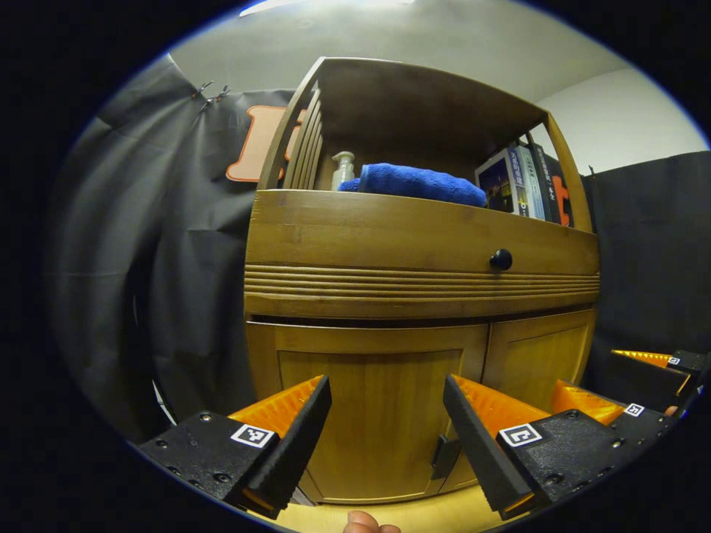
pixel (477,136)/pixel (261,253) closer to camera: Pixel (261,253).
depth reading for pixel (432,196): 10 inches.
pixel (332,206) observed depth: 9 inches.
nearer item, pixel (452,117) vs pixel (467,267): Pixel (467,267).
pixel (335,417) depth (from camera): 8 inches.
